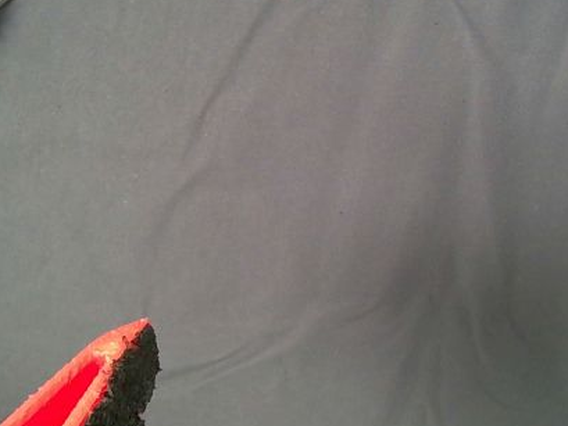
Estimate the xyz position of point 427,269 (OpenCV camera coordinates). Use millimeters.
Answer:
(75, 30, 276)

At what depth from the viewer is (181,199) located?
0.279 metres

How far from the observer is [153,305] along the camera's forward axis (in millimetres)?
291

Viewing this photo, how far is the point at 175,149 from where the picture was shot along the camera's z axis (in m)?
0.274

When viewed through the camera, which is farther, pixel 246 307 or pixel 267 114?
pixel 246 307

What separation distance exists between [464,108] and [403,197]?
5.3cm

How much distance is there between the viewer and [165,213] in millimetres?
281

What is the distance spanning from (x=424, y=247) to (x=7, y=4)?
9.33 inches

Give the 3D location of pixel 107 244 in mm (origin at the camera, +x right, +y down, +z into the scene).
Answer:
(-91, 17, 287)

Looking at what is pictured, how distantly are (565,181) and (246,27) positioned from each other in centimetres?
17.7

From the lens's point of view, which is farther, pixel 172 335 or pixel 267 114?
pixel 172 335

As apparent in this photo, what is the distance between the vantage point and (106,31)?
26.5cm

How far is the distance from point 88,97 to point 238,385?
0.169 meters

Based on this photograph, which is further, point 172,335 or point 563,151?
point 172,335

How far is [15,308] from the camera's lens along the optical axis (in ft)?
0.976

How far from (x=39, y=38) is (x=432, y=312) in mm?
241

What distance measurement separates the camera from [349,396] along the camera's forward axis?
293 mm

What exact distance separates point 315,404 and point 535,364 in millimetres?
123

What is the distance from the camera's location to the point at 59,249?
0.949ft

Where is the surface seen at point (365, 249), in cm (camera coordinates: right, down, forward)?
(4.3, 1.9, 27.7)

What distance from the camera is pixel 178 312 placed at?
0.291 metres
